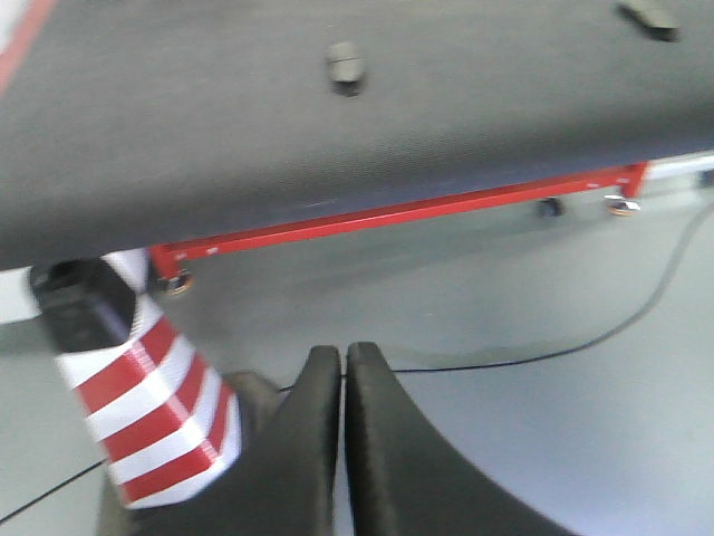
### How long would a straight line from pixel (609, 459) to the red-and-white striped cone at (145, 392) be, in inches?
Just about 35.9in.

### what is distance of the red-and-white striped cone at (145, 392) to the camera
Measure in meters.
The camera is 0.828m from the red-and-white striped cone at (145, 392).

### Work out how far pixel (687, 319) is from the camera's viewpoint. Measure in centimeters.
Roughly 135.6cm from the viewpoint.

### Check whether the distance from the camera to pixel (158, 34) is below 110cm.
yes

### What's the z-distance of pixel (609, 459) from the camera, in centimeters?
Maybe 112.3cm.

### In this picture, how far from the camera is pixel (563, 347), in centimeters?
131.5cm from the camera.

